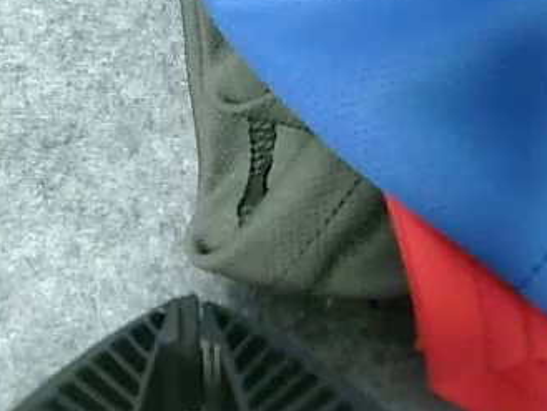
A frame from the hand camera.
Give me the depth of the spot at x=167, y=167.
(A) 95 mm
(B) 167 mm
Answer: B
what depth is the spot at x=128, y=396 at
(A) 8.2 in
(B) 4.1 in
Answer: B
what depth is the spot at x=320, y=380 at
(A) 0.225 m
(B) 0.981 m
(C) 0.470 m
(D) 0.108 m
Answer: D
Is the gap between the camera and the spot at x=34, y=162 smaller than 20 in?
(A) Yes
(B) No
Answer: A
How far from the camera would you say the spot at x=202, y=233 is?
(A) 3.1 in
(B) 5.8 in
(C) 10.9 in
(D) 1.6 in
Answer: B
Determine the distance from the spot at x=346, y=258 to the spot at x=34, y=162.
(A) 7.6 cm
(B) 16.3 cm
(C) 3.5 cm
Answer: A
